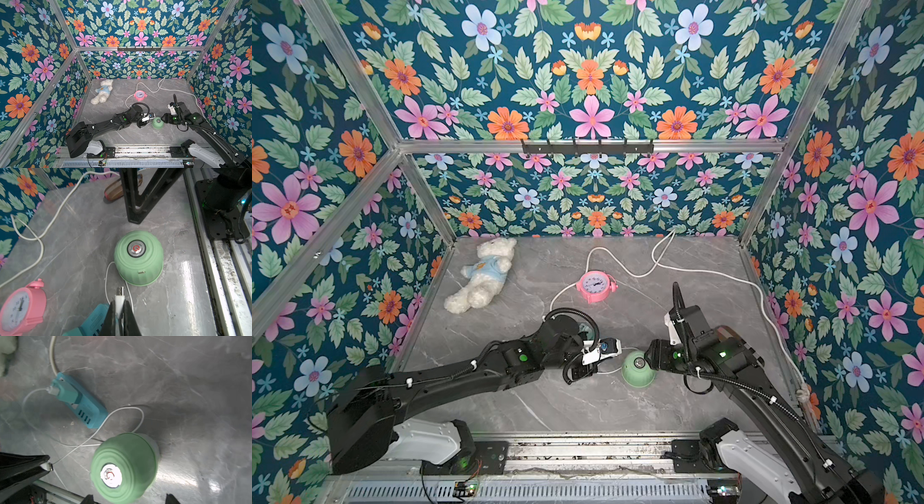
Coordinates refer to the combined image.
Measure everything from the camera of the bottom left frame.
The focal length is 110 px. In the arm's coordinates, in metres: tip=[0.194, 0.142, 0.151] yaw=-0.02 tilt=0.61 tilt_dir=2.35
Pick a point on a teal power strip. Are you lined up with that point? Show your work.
Teal power strip: at (79, 403)
Spot straight below the gripper: (144, 480)
Error right in the picture: about -0.178 m
Error up in the picture: about 0.112 m
Picture right, in the arm's axes = (cos(yaw), sin(yaw)) = (cos(-0.02), sin(-0.02)) = (1.000, -0.020)
Picture up, in the arm's axes = (-sin(yaw), cos(yaw)) = (0.020, 1.000)
Move = error right * picture right + error up * picture up = -0.178 * (1.000, -0.020) + 0.112 * (0.020, 1.000) = (-0.176, 0.116) m
Target = tip + move = (0.194, 0.142) + (-0.176, 0.116) = (0.018, 0.258) m
Length of the move = sqrt((-0.176)^2 + 0.116^2) = 0.211 m
Lined up (within 0.02 m)? 0.211 >= 0.02, so no
